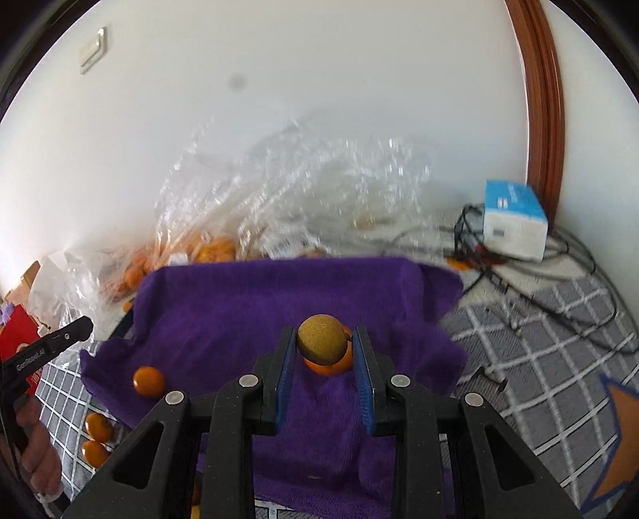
depth to pixel (x=114, y=279):
28.5 centimeters
Distance (pixel (x=287, y=116), pixel (x=237, y=74)):
11.0 centimeters
pixel (x=176, y=274)/the orange located at (x=330, y=364) closer to camera:
The orange located at (x=330, y=364)
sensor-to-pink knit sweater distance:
Pink knit sweater not visible
